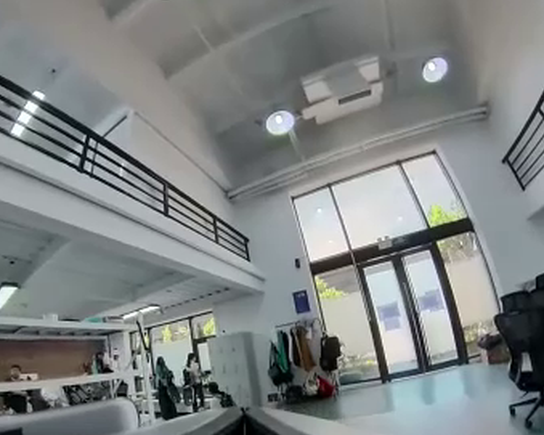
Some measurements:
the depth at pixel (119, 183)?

9.9 ft

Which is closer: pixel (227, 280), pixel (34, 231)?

Pixel (34, 231)

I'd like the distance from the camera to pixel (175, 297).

16.9 ft

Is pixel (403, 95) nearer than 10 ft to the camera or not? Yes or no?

No

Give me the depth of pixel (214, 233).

14.6 ft

